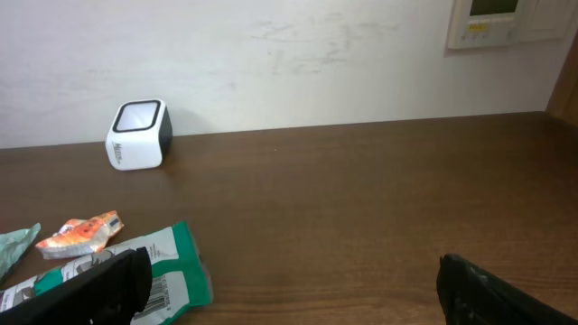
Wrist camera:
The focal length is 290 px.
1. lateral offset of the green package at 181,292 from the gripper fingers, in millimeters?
left by 98 mm
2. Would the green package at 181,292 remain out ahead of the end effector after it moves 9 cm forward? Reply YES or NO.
YES
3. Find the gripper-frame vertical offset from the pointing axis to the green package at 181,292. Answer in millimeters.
down by 152 mm
